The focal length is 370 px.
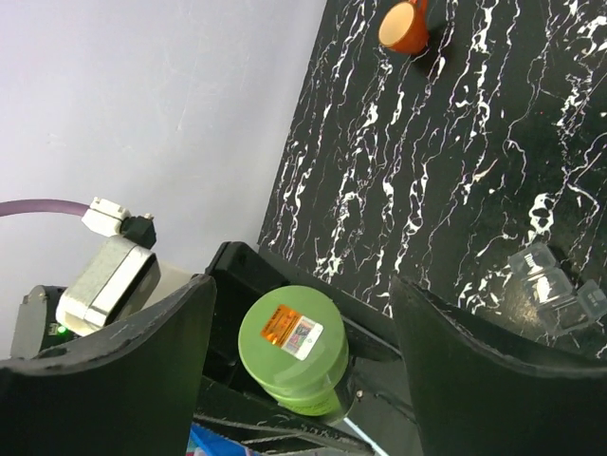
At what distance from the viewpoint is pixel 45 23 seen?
564 mm

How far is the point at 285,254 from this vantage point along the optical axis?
734mm

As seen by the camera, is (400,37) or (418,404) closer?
(418,404)

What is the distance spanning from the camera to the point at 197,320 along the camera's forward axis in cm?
11.6

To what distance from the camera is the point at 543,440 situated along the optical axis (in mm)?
62

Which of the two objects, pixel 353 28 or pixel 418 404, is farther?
pixel 353 28

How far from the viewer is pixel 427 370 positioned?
0.107m

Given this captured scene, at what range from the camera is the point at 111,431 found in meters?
0.071

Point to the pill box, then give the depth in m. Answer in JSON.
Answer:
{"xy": [555, 285], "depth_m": 0.350}

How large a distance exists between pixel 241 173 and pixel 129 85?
0.267 metres

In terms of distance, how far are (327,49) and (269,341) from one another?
71.3 centimetres

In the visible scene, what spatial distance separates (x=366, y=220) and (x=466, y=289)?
192mm

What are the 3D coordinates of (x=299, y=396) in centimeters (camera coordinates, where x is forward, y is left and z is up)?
(16.8, 0.4, -7.4)

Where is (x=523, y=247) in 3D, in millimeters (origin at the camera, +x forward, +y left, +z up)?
(399, -234, -17)

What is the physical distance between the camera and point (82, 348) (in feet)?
0.250

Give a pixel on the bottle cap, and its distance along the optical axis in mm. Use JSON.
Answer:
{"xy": [292, 347], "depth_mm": 168}

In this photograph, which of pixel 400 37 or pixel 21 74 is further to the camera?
pixel 21 74

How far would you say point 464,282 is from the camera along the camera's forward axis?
1.453 ft

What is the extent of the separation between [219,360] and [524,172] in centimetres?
37.8
